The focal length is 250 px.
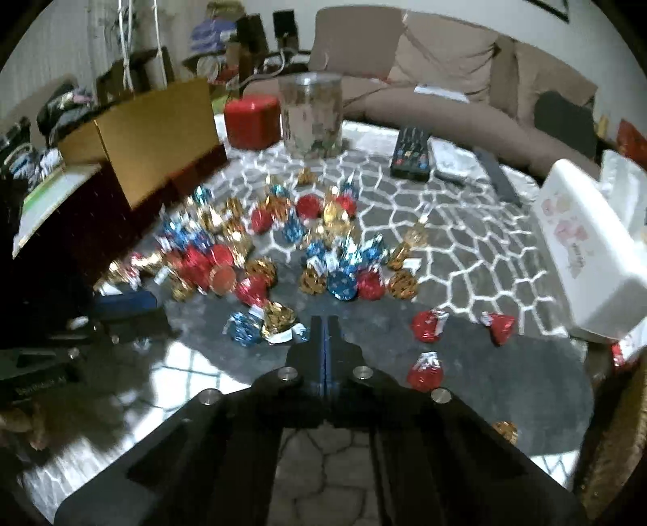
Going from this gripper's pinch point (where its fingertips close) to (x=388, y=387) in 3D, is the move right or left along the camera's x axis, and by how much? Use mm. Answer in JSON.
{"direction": "right", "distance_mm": 21}

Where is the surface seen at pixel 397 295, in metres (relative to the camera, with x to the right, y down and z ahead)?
(0.052, 0.024, 0.164)

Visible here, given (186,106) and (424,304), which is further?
(186,106)

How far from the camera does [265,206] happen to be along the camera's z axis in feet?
0.719

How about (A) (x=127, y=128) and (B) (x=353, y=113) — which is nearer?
(A) (x=127, y=128)

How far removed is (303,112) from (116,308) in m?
0.274

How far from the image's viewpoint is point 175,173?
0.766 feet

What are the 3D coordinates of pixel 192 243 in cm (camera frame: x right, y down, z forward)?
(-10.7, -1.4, 18.8)

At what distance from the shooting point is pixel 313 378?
7.8cm

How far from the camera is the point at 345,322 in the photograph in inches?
6.05

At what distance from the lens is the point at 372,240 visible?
18.3 centimetres

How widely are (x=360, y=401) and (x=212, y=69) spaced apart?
1939mm

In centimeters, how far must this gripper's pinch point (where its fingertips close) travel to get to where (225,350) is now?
6.5

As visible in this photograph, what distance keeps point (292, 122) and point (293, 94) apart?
0.121ft

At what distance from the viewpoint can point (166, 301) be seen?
164 mm

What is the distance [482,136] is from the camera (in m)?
0.606

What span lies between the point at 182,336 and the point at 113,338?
0.176ft

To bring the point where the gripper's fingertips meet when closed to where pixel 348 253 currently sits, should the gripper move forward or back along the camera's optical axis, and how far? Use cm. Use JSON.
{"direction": "forward", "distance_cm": 4.4}

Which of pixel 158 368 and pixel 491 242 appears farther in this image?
pixel 491 242

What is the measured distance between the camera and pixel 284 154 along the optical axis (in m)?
0.326

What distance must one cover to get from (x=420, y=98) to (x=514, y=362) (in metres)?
0.852

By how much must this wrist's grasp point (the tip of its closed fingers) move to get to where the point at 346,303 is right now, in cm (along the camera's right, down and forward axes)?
(1.6, -0.8, 3.5)

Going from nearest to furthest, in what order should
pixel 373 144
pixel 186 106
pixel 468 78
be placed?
pixel 186 106, pixel 373 144, pixel 468 78

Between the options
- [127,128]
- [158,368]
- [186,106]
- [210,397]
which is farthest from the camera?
[186,106]

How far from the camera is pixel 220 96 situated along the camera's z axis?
3.659 feet

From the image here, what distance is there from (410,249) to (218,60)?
1.828 m

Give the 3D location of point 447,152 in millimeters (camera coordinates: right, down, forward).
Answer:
(181, -156, 302)
